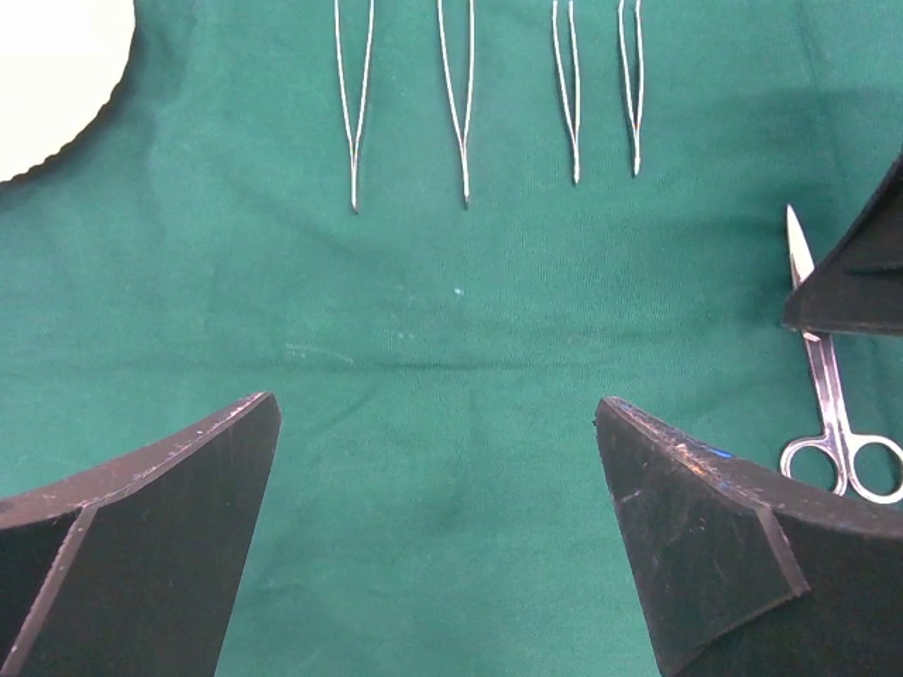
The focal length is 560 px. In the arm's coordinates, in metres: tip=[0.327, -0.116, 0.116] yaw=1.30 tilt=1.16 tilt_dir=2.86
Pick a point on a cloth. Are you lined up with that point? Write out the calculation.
Cloth: pixel (189, 261)
Spot straight below the gripper: (436, 444)
Error right in the picture ≈ -0.116 m
Error up in the picture ≈ 0.085 m
Picture right, in the arm's axes = (cos(yaw), sin(yaw)) = (cos(1.30), sin(1.30)) = (0.267, 0.964)
Picture up, in the arm's axes = (-sin(yaw), cos(yaw)) = (-0.964, 0.267)
Move = error right × picture right + error up × picture up = -0.116 × (0.267, 0.964) + 0.085 × (-0.964, 0.267) = (-0.113, -0.089) m
Goal = tip + move = (0.327, -0.116) + (-0.113, -0.089) = (0.214, -0.205) m
Length of the move = √((-0.113)² + (-0.089)²) = 0.144 m
Lined up (within 0.02 m)? 0.144 ≥ 0.02, so no
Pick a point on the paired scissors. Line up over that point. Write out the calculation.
Paired scissors: pixel (838, 443)
Spot straight below the gripper: (436, 444)
Error right in the picture ≈ 0.171 m
Error up in the picture ≈ 0.001 m
Picture right, in the arm's axes = (cos(yaw), sin(yaw)) = (cos(1.30), sin(1.30)) = (0.267, 0.964)
Picture up, in the arm's axes = (-sin(yaw), cos(yaw)) = (-0.964, 0.267)
Move = error right × picture right + error up × picture up = 0.171 × (0.267, 0.964) + 0.001 × (-0.964, 0.267) = (0.045, 0.165) m
Goal = tip + move = (0.327, -0.116) + (0.045, 0.165) = (0.372, 0.049) m
Length of the move = √(0.045² + 0.165²) = 0.171 m
Lined up before moving (within 0.02 m)? 0.171 ≥ 0.02, so no
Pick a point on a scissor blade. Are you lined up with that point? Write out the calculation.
Scissor blade: pixel (800, 257)
Spot straight below the gripper: (436, 444)
Error right in the picture ≈ 0.166 m
Error up in the picture ≈ 0.085 m
Picture right, in the arm's axes = (cos(yaw), sin(yaw)) = (cos(1.30), sin(1.30)) = (0.267, 0.964)
Picture up, in the arm's axes = (-sin(yaw), cos(yaw)) = (-0.964, 0.267)
Move = error right × picture right + error up × picture up = 0.166 × (0.267, 0.964) + 0.085 × (-0.964, 0.267) = (-0.038, 0.183) m
Goal = tip + move = (0.327, -0.116) + (-0.038, 0.183) = (0.289, 0.067) m
Length of the move = √((-0.038)² + 0.183²) = 0.187 m
Lined up (within 0.02 m)? 0.187 ≥ 0.02, so no
